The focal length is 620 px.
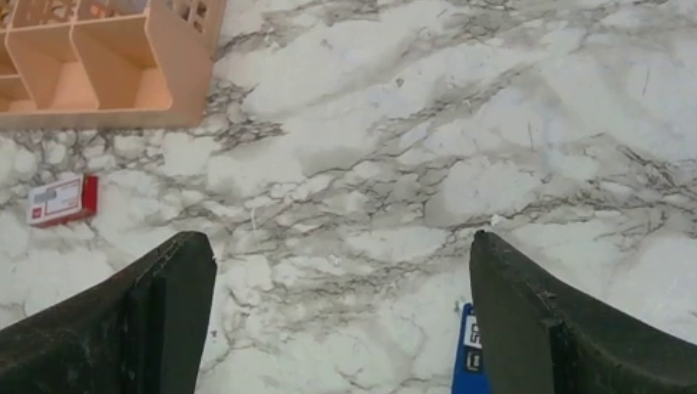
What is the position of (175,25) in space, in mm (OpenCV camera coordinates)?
(-144, -144, 516)

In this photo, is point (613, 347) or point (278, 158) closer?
point (613, 347)

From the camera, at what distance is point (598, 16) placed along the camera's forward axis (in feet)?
1.42

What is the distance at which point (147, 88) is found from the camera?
584 mm

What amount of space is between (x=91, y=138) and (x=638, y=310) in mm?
498

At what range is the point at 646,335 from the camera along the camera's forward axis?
0.08 m

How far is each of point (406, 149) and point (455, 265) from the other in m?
0.10

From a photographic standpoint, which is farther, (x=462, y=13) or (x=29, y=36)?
(x=29, y=36)

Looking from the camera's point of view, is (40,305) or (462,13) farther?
(40,305)

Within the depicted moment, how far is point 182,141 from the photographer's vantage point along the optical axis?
556 mm

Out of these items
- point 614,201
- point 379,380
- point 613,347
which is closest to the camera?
point 613,347

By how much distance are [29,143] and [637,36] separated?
57.1cm

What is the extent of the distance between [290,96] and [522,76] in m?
0.19

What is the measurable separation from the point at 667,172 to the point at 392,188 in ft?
0.61

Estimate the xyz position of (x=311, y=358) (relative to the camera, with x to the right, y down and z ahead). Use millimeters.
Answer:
(-26, 116, 456)

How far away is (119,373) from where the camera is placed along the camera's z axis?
0.311ft

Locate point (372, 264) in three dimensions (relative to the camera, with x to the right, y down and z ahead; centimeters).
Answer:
(1.8, 4.8, 45.5)

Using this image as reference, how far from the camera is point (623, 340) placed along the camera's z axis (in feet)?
0.26

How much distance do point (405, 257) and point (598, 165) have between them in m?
0.15

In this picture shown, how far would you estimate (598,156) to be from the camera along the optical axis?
41.0 centimetres

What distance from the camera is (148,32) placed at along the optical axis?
1.596 ft

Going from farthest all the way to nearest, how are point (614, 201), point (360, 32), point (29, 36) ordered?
point (29, 36), point (360, 32), point (614, 201)

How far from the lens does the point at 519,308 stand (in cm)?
10.0
